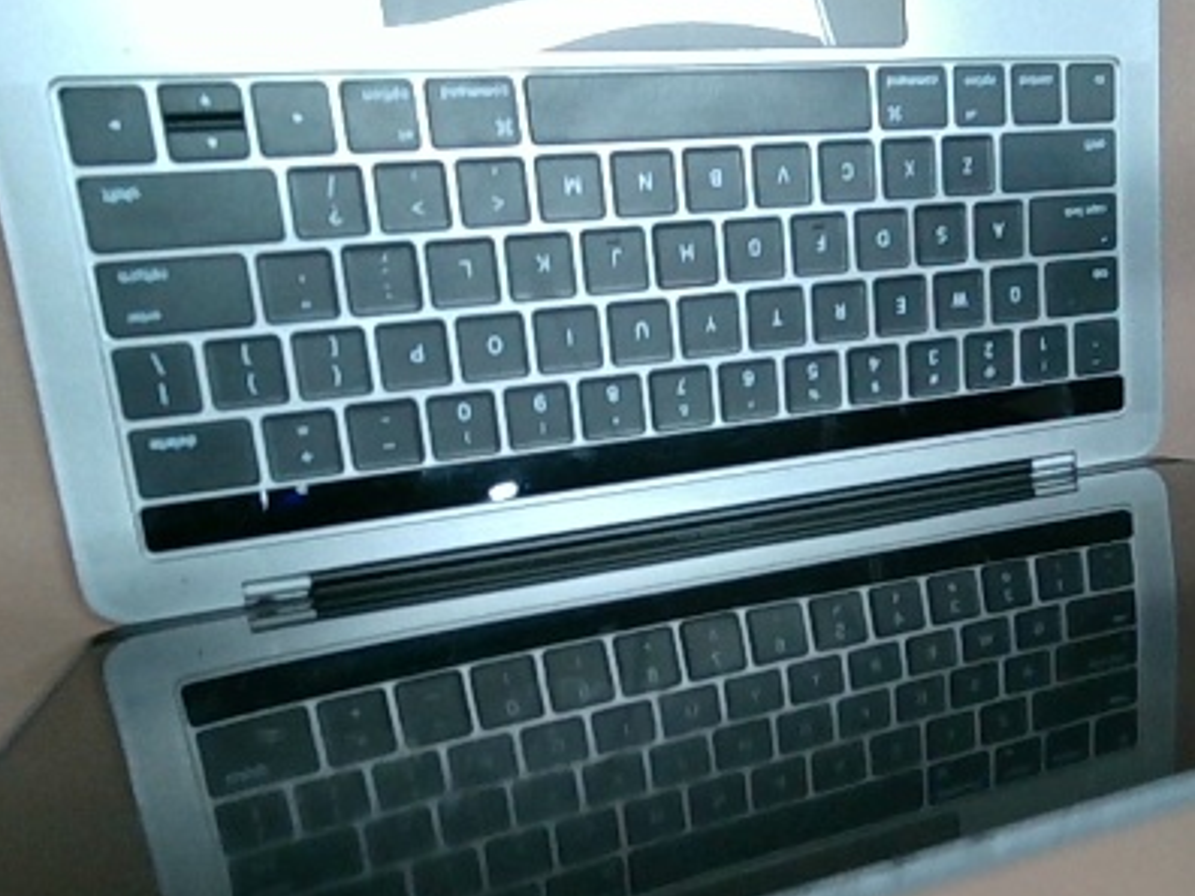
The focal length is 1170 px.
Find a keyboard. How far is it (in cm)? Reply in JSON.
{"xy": [369, 282], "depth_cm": 27.8}
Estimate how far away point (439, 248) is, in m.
0.282
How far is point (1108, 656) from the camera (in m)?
0.196
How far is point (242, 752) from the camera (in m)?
0.200
